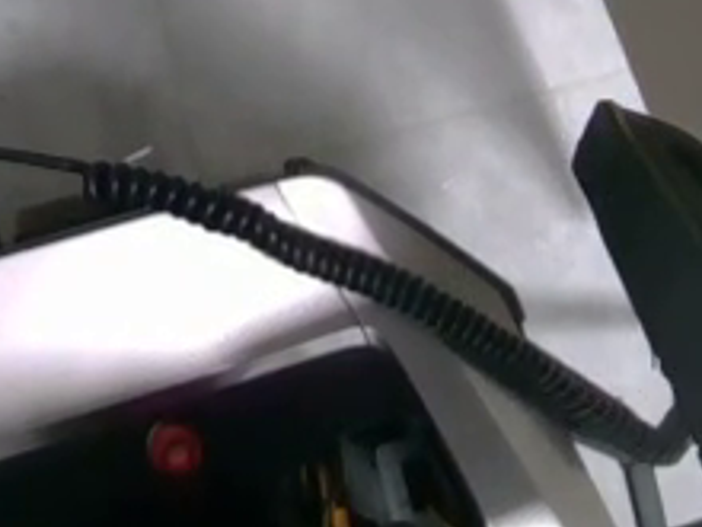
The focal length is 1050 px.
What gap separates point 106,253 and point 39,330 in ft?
0.163

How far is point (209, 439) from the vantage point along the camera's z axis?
53.8 centimetres

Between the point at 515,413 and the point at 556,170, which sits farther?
the point at 556,170

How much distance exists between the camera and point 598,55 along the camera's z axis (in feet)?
2.993

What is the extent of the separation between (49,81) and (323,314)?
0.989 ft

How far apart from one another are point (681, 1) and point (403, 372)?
0.320 m

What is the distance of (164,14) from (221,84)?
68 millimetres

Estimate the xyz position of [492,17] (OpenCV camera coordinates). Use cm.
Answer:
(11.0, -20.0, 87.0)

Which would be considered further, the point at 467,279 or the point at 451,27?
the point at 451,27

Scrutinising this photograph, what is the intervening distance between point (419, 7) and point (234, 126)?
0.182 meters

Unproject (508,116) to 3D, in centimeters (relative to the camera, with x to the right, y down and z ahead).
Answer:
(12.2, -12.1, 88.3)

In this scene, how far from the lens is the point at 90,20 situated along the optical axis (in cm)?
72.6

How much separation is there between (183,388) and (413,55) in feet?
1.350

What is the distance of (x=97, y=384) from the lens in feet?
1.661

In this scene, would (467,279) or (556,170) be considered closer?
(467,279)

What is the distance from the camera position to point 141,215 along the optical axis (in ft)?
1.647

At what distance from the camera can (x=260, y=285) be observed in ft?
1.752

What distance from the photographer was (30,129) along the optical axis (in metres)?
0.713

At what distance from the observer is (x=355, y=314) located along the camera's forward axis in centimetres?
56.2

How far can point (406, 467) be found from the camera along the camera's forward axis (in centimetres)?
59.9

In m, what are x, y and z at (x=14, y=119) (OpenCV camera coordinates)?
(-0.240, -0.102, 0.707)
